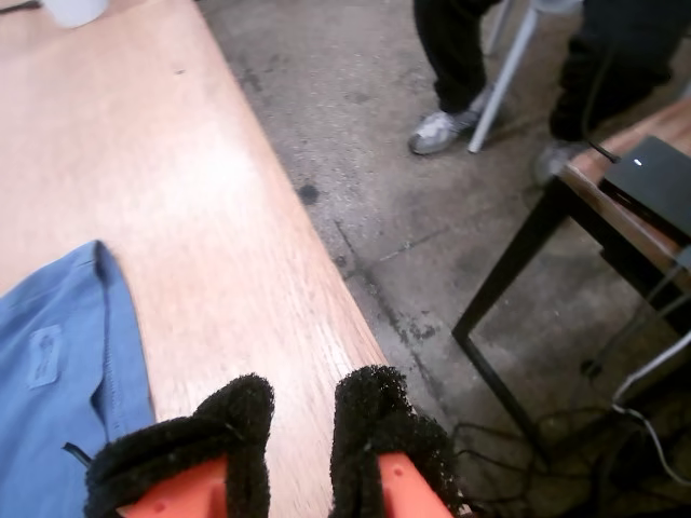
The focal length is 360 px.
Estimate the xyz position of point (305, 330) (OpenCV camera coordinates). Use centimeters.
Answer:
(-0.6, 4.4, 21.9)

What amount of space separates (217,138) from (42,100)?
209 mm

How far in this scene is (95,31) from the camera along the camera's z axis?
0.43 metres

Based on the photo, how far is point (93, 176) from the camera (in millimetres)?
307

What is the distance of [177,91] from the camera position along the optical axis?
1.165 ft

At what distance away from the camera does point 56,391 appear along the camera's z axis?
215mm

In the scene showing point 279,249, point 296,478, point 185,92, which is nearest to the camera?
point 296,478

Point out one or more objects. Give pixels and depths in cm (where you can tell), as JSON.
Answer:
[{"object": "dark side table", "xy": [592, 166]}, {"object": "T-shirt", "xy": [54, 357], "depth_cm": 22.7}]

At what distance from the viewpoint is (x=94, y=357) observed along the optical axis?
0.22 metres

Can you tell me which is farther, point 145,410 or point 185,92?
point 185,92

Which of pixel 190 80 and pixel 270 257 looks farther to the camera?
pixel 190 80

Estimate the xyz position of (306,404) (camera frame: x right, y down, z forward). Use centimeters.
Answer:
(-0.5, 7.9, 19.8)

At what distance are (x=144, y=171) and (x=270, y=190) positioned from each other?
0.369 ft

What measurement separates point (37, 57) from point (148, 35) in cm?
13.4

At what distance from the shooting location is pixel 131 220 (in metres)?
0.28

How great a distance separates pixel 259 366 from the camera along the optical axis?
21.1cm

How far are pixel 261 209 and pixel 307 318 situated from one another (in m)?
0.09

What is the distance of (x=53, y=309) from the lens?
24.3cm
